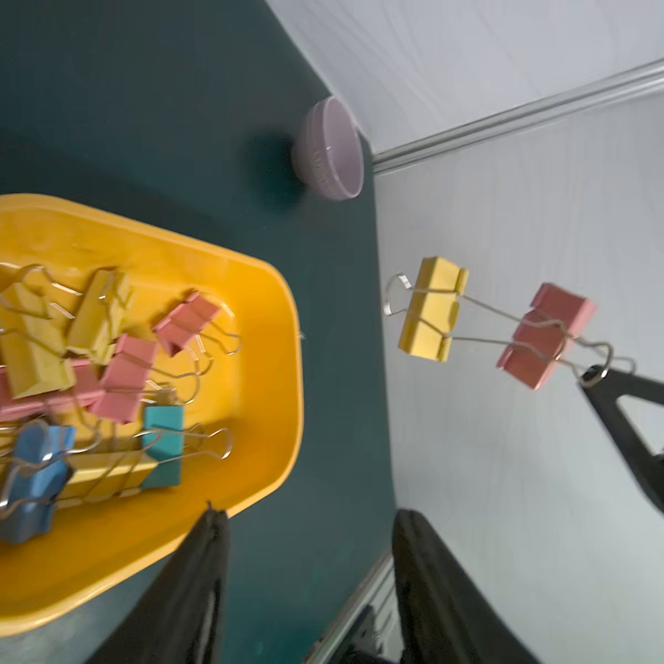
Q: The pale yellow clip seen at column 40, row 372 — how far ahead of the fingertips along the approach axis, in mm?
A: ~87 mm
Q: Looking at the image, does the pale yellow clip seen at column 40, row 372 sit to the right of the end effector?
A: No
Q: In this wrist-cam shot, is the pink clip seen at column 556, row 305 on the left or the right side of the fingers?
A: Right
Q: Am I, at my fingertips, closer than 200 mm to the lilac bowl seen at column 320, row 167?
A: No
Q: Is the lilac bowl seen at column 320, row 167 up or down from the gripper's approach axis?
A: Up
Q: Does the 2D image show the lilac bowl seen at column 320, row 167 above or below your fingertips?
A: Above
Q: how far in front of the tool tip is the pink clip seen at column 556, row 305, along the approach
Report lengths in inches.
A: ~4.4 in
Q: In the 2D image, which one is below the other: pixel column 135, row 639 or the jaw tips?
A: Pixel column 135, row 639
